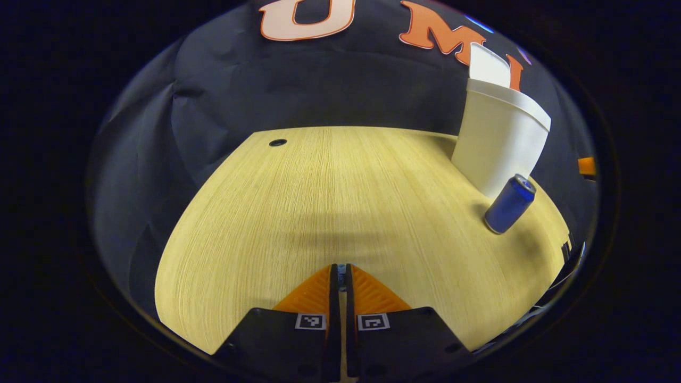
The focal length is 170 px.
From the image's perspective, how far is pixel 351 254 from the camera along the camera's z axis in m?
0.151

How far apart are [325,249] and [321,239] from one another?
0.014 meters

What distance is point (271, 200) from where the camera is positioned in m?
0.206

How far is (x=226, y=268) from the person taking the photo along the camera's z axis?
13.0cm

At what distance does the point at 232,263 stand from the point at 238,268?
1.1 cm

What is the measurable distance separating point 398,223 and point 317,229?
0.285 ft

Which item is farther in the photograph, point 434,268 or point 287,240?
point 287,240

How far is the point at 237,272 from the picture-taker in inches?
5.07

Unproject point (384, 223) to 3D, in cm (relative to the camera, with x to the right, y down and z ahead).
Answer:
(4.7, 3.5, 17.5)

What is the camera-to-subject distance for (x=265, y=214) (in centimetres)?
18.7

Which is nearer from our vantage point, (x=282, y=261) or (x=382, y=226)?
(x=282, y=261)

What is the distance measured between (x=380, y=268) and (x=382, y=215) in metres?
0.069

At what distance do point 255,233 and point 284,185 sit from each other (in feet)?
0.300

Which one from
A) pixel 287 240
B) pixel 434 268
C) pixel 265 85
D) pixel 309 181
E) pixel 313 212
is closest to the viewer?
pixel 434 268

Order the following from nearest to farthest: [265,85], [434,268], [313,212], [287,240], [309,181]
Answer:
[434,268] < [287,240] < [313,212] < [309,181] < [265,85]

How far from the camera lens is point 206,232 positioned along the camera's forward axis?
6.38 inches

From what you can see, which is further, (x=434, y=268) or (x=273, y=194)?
(x=273, y=194)

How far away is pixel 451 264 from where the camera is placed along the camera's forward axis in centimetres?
12.9

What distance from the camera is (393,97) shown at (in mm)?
364

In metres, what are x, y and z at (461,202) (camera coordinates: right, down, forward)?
(0.172, 0.013, 0.198)

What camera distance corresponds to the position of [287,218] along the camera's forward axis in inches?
7.22

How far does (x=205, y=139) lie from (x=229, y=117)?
119 millimetres

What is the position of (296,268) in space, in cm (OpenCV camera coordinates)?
(-4.0, 7.7, 14.0)
